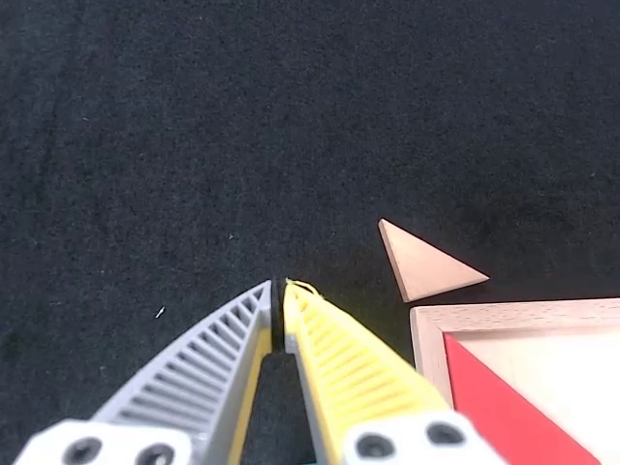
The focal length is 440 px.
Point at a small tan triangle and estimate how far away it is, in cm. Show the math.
Pixel: (427, 271)
Endpoints: (406, 300), (435, 248)
Span in pixels = sqrt((435 - 406)**2 + (300 - 248)**2) = 60 px
Physical span ~ 2.4 cm
Depth = focal length * physical span / span in pixels = 440 * 2.4 / 60 = 17.6 cm
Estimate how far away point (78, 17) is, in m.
0.214
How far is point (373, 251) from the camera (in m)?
0.182
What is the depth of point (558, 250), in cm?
18.7
